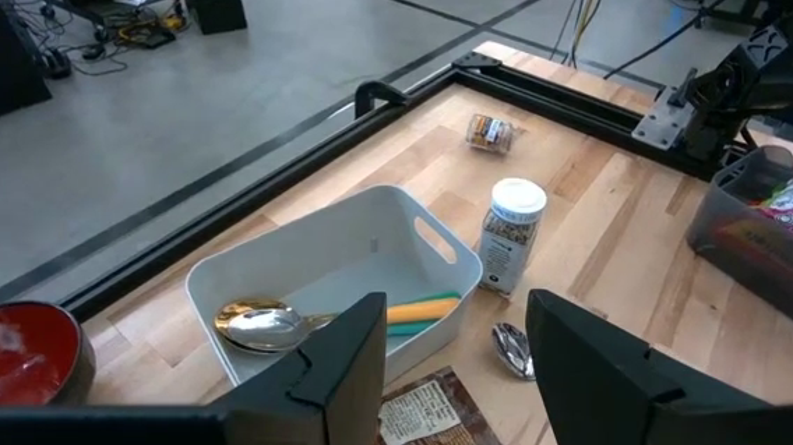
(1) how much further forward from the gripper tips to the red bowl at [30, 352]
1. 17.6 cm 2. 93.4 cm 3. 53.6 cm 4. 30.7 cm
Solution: 1. 17.6 cm
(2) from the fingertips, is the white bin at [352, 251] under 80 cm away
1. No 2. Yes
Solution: 2. Yes
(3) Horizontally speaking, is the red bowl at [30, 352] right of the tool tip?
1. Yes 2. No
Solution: 2. No
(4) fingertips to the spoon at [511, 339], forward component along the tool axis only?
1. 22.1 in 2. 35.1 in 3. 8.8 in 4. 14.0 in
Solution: 3. 8.8 in
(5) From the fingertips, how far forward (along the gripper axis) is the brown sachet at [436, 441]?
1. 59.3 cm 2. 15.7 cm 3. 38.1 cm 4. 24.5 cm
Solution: 2. 15.7 cm
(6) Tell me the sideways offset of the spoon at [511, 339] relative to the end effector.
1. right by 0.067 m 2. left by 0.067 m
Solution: 1. right by 0.067 m
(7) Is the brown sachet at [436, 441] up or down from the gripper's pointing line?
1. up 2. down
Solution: 2. down
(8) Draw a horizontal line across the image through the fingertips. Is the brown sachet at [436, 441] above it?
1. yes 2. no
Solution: 2. no
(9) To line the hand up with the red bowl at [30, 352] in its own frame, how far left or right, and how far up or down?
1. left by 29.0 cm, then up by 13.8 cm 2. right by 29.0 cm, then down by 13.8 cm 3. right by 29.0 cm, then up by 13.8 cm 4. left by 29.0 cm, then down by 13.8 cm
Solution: 4. left by 29.0 cm, then down by 13.8 cm
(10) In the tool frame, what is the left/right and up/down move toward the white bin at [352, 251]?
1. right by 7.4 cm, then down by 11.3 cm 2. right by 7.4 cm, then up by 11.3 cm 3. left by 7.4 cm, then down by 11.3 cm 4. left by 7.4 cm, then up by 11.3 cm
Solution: 3. left by 7.4 cm, then down by 11.3 cm
